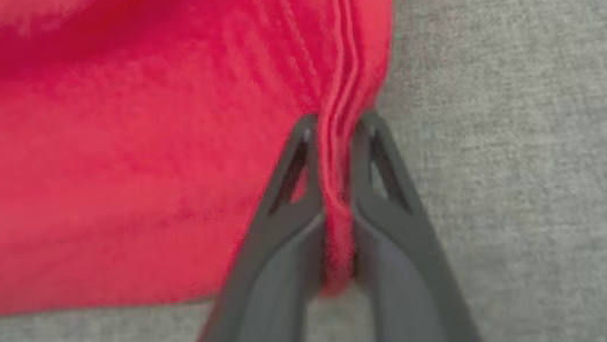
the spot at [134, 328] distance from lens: 11.9 cm.
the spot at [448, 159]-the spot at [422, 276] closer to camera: The spot at [422, 276].
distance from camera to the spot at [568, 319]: 9.7 cm.
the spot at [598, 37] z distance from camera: 11.0 cm.
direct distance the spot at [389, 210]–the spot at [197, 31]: 7.2 cm.
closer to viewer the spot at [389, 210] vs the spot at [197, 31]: The spot at [389, 210].
